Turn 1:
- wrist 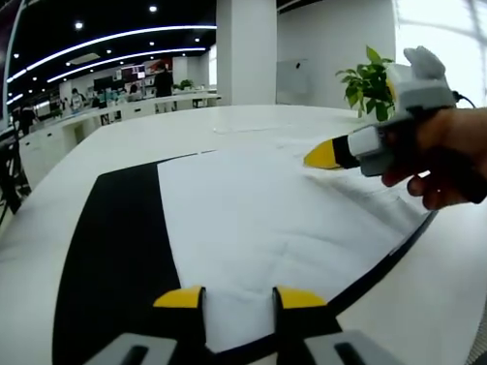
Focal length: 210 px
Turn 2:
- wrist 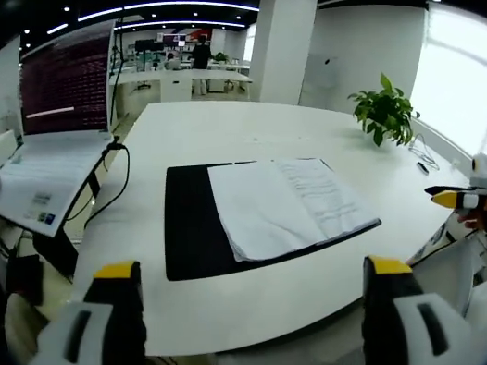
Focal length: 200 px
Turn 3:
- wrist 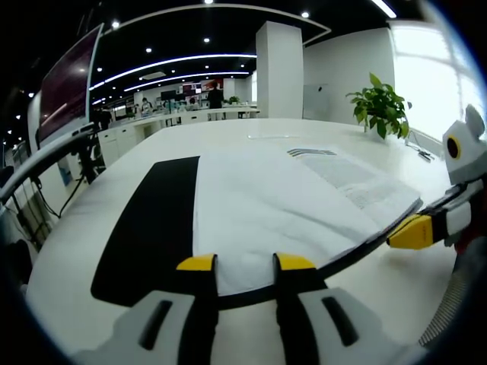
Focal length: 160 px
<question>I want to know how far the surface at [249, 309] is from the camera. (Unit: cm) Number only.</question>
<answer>8.4</answer>
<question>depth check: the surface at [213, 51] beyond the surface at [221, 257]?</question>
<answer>yep</answer>
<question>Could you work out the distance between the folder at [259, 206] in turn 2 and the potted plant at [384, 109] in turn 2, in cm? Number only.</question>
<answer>84.9</answer>
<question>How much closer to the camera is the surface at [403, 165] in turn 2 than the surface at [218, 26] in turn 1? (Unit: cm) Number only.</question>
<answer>180.8</answer>
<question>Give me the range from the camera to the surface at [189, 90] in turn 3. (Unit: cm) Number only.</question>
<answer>415.9</answer>
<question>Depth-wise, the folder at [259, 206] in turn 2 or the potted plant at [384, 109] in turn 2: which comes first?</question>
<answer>folder</answer>
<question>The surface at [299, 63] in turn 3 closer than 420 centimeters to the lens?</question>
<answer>yep</answer>
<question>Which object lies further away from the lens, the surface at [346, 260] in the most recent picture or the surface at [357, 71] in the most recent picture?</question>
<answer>surface at [357, 71] in the most recent picture</answer>
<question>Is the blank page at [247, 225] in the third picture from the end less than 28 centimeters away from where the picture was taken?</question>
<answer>yep</answer>
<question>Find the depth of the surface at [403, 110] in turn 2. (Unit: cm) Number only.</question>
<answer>68.1</answer>
